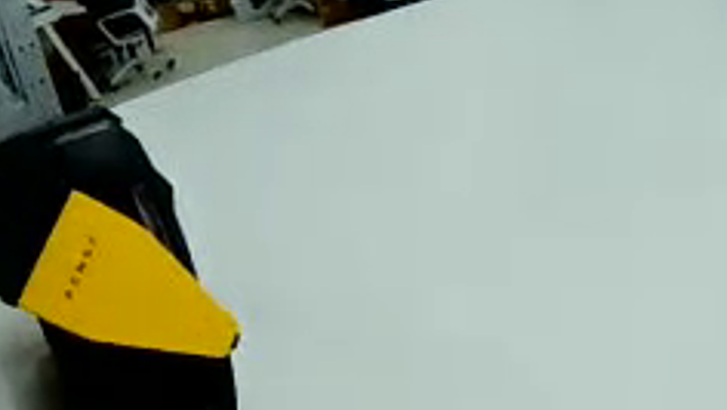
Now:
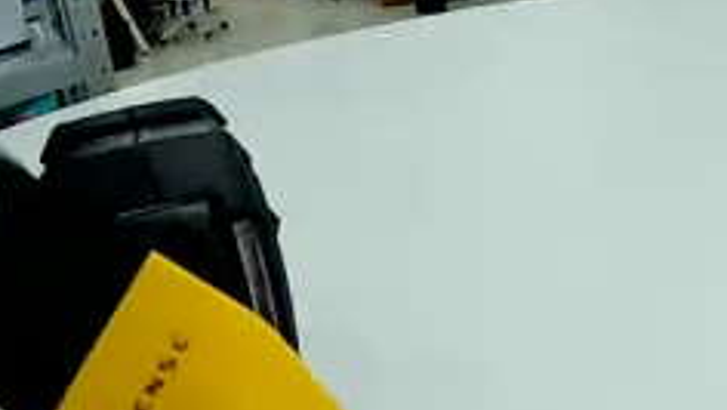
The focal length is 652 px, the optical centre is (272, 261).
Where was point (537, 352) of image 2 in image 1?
[410, 269]
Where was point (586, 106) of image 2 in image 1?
[477, 80]
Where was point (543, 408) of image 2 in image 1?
[412, 307]
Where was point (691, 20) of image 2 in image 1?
out of view
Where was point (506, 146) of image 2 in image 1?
[399, 122]
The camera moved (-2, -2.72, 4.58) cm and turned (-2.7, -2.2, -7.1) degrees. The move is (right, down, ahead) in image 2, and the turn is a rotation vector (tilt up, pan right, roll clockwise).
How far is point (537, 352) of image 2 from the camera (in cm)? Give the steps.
Same point in image 1: (410, 269)
Lens distortion: too large to triangulate
Depth ~ 17.5 cm
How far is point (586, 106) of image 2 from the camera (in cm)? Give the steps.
Same point in image 1: (477, 80)
Lens distortion: too large to triangulate
Depth ~ 33.8 cm
